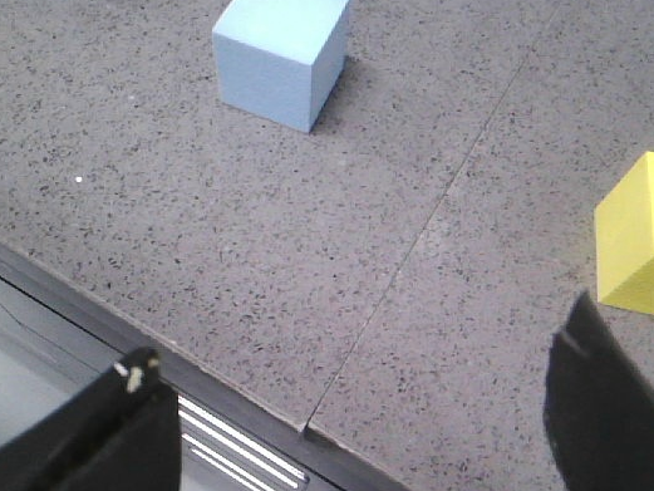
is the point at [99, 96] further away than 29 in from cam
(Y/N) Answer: N
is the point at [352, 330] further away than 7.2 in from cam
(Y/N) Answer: Y
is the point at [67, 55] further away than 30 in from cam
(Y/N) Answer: N
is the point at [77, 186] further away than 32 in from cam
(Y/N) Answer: N
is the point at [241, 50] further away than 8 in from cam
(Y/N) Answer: Y
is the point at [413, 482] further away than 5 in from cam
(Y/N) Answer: Y
